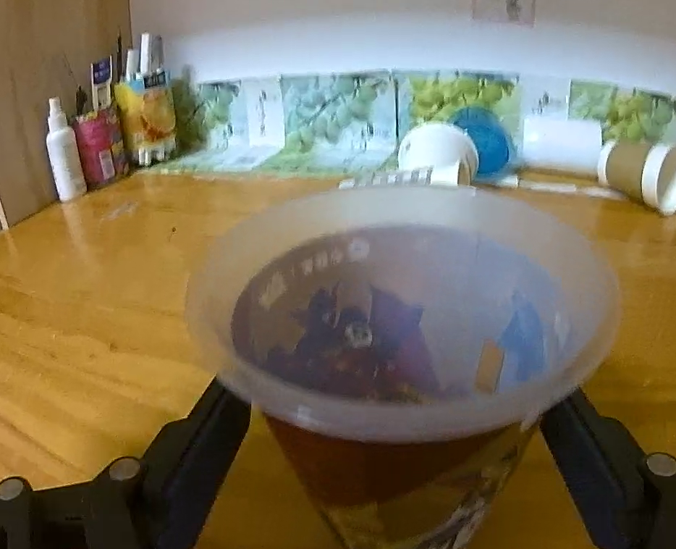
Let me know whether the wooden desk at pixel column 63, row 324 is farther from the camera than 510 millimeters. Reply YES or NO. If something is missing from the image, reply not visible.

NO

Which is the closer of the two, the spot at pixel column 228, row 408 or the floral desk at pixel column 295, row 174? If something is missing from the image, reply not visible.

not visible

